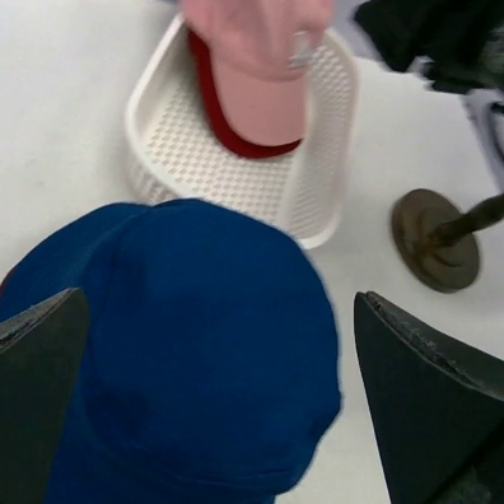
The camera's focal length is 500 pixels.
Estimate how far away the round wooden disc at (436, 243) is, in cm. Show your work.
True size ≈ 15.1 cm
Edges: (407, 193), (463, 289)
Size in pixels = √((463 - 407)² + (289 - 193)²) = 111 px
Distance from the camera = focal length × true size / size in pixels = 500 × 15.1 / 111 = 68.0 cm
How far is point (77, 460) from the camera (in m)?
0.234
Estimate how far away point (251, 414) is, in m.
0.226
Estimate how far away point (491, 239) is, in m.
0.788
